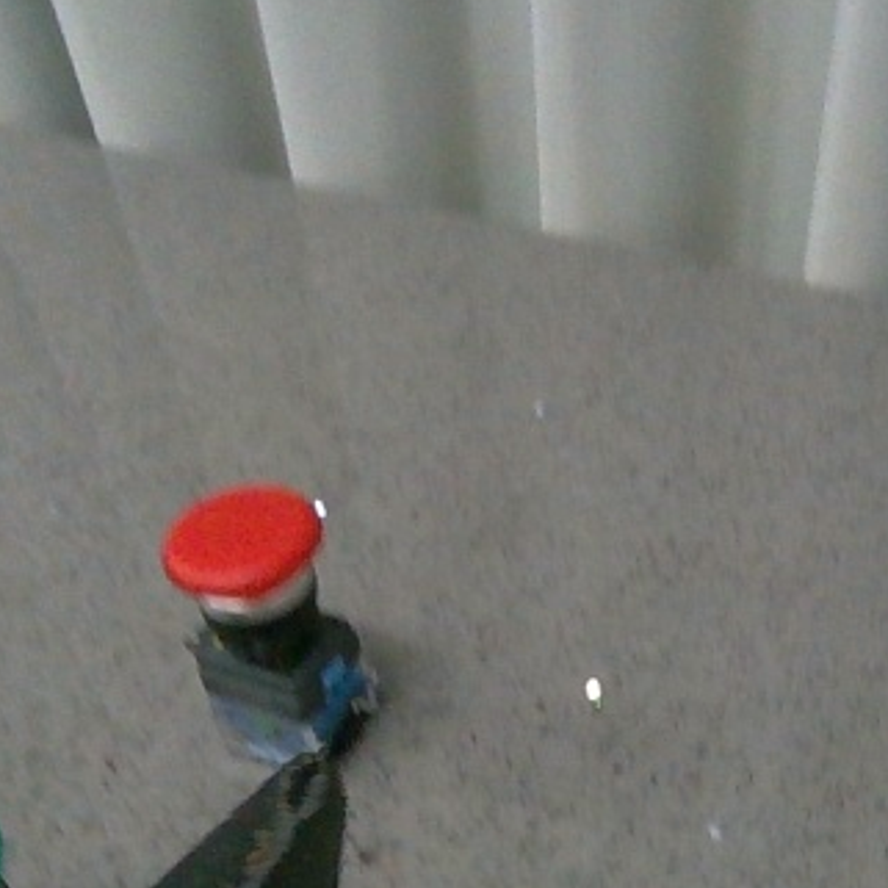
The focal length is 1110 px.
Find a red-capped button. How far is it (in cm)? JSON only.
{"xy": [244, 540], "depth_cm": 26.4}
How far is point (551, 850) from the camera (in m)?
0.28
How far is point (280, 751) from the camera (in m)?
0.30
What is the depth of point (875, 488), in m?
0.40
